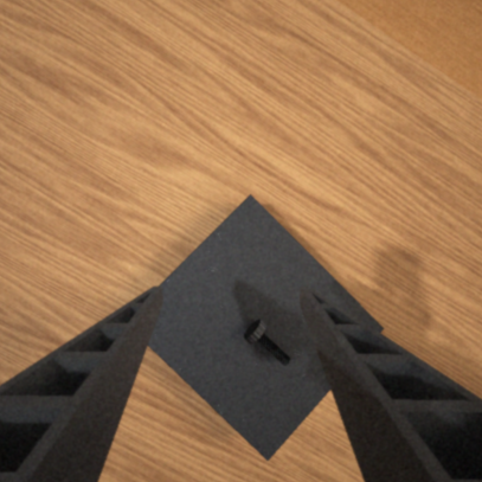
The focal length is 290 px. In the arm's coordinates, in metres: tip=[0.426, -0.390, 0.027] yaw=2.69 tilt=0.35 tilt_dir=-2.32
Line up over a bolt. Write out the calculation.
Bolt: pixel (257, 333)
Going straight down, the gripper lands at: (219, 278)
Gap right in the image ≈ 0.027 m
Gap up in the image ≈ -0.039 m
Image right, in the arm's axes = (cos(yaw), sin(yaw)) = (cos(2.69), sin(2.69)) = (-0.900, 0.436)
Image up, in the arm's axes = (-sin(yaw), cos(yaw)) = (-0.436, -0.900)
Move = gap right · image right + gap up · image up = 0.027 · (-0.900, 0.436) + (-0.039) · (-0.436, -0.900) = (-0.007, 0.047) m
Goal = tip + move = (0.426, -0.390) + (-0.007, 0.047) = (0.419, -0.343) m
Length of the move = √((-0.007)² + 0.047²) = 0.048 m
Already lined up (within 0.02 m)? 0.048 ≥ 0.02, so no
